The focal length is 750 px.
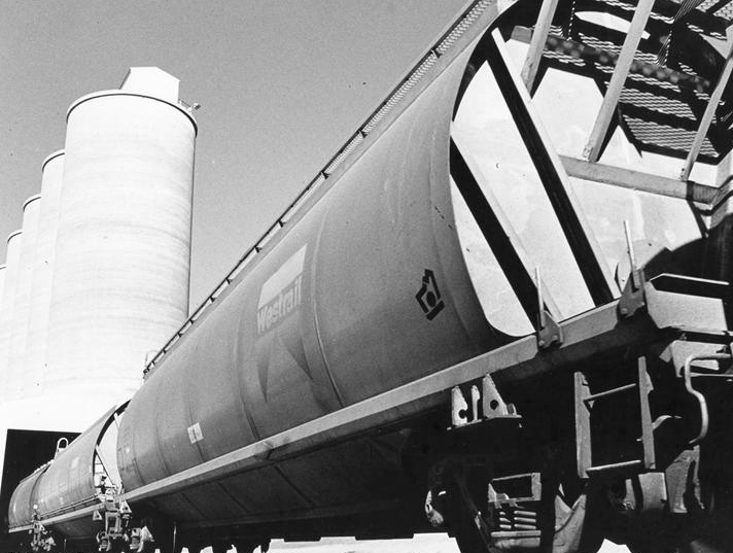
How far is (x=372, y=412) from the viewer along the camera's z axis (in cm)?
491

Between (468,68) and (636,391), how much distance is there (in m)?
2.07

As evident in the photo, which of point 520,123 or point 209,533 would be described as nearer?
point 520,123

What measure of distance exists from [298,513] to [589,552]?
3.93m

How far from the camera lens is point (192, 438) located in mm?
8628

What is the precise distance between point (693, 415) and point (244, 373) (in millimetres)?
4538

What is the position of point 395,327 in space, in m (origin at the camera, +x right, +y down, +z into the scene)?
(0.18, 0.32, 4.70)

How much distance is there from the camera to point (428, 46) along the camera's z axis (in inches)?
212

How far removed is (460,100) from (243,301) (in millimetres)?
3934

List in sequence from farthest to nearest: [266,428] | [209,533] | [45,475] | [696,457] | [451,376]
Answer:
[45,475] → [209,533] → [266,428] → [451,376] → [696,457]

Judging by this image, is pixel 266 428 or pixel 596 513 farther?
pixel 266 428

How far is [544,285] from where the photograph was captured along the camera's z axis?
410 cm

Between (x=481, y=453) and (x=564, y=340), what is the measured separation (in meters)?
0.97

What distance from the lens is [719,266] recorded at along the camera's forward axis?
433cm

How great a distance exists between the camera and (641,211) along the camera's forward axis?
14.7 ft

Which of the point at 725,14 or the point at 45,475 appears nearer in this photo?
the point at 725,14

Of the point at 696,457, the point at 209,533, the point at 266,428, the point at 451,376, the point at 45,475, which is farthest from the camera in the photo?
the point at 45,475

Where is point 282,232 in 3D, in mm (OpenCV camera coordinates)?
(-849, -448, 7588)

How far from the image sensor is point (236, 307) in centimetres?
785

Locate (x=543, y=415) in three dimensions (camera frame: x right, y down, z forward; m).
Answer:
(0.95, 0.75, 4.03)

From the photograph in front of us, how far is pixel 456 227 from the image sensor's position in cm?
408

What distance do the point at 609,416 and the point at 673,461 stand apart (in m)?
0.40

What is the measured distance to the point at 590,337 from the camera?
3.38 m
